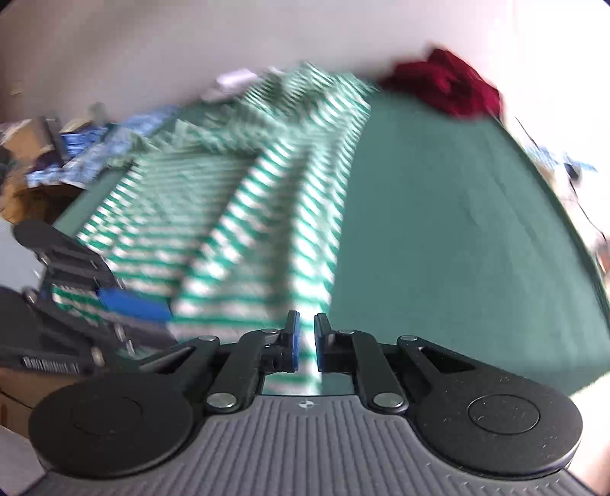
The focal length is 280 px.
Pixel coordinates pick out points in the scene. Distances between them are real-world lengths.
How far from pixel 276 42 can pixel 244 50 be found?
9.5 cm

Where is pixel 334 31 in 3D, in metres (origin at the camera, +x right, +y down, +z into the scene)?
(0.061, -0.556, 0.544)

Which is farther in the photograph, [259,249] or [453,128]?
[453,128]

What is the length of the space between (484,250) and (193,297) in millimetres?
263

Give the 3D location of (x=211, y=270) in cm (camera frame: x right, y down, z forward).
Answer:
(-8.7, 1.2, 24.0)

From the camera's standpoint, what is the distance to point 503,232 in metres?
0.241

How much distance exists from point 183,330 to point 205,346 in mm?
142

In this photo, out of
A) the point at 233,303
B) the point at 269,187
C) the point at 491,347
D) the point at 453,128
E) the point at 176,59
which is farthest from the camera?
the point at 176,59

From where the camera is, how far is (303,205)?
0.952 feet

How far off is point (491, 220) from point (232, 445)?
11.95 inches

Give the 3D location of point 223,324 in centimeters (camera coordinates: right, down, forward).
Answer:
(-6.5, 5.1, 20.4)

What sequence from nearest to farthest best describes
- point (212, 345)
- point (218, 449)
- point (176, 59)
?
point (218, 449), point (212, 345), point (176, 59)

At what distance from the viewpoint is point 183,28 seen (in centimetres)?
56.2

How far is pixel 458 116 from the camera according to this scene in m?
0.451

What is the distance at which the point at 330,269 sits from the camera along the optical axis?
0.774 feet

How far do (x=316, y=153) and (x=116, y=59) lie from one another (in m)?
0.893

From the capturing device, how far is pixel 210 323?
0.677 feet

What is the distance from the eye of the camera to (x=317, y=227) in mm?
270

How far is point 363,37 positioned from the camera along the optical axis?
544 mm

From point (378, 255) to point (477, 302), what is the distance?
94 mm

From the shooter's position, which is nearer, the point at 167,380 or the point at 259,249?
the point at 167,380

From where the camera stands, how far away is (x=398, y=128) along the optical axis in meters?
0.438

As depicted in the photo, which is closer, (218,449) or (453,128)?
(218,449)
